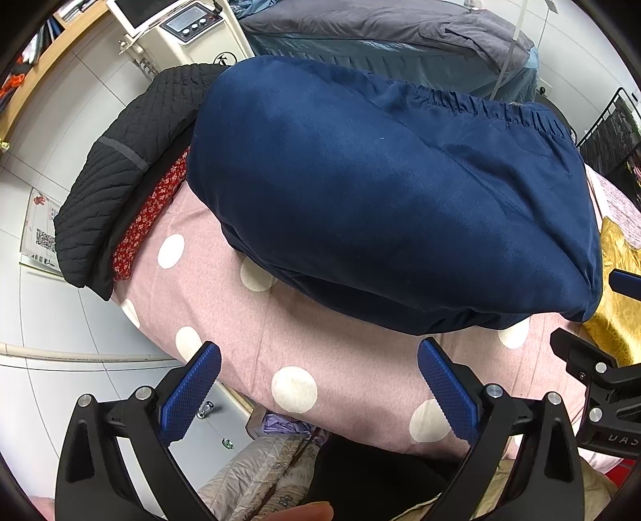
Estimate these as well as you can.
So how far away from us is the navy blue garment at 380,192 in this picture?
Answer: 11.0cm
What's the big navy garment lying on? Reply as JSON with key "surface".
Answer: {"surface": "pink fabric with white polka dots"}
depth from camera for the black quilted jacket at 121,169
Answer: 31.6cm
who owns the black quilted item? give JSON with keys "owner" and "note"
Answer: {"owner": null, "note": "can't tell from the photo, nothing shows who it belongs to"}
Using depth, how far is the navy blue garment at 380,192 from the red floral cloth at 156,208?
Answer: 49.3cm
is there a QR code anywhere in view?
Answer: yes, on the sign at the left
